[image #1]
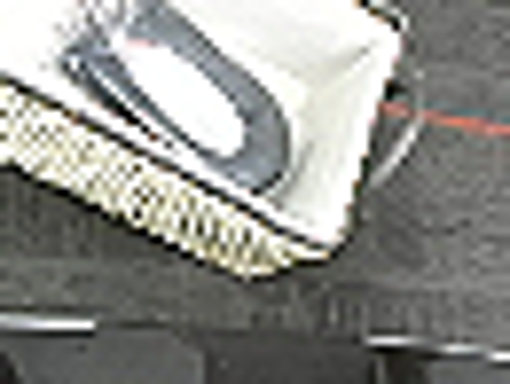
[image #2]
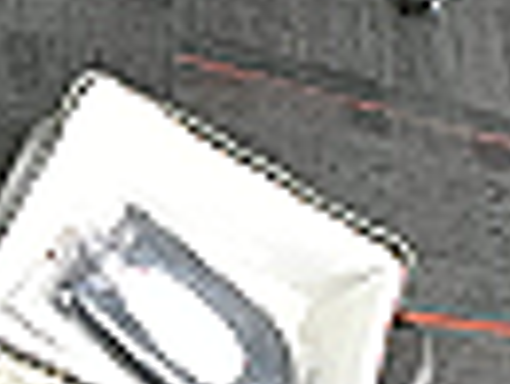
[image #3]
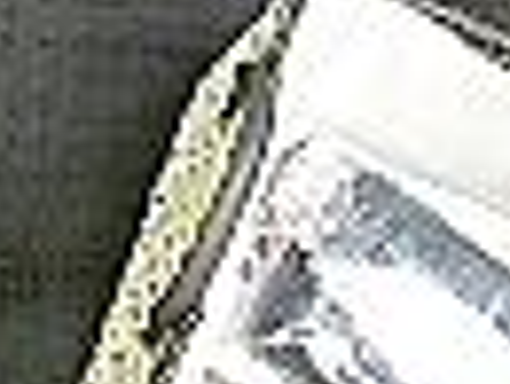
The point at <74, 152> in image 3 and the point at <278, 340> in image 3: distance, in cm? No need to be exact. 20 cm
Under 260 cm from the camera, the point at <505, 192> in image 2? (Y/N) Y
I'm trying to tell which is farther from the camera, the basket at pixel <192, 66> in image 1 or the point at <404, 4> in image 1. The point at <404, 4> in image 1 is further.
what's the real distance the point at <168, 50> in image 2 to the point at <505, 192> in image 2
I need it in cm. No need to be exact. I'd say 58 cm.
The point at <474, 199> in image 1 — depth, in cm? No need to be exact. It's roughly 103 cm from the lens.
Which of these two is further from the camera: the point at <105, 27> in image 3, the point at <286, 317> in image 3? The point at <105, 27> in image 3 is further away.
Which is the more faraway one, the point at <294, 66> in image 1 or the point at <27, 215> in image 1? It's the point at <294, 66> in image 1.
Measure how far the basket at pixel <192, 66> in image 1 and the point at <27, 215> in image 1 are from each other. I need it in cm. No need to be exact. Just about 24 cm.
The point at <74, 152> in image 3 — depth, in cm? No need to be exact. Approximately 49 cm.
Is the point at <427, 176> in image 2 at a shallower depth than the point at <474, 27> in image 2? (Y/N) Y
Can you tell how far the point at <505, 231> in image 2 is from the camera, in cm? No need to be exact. The camera is 113 cm from the point at <505, 231> in image 2.
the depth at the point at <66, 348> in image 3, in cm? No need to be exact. The point at <66, 348> in image 3 sits about 46 cm away.
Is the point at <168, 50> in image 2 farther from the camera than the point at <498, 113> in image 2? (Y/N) N
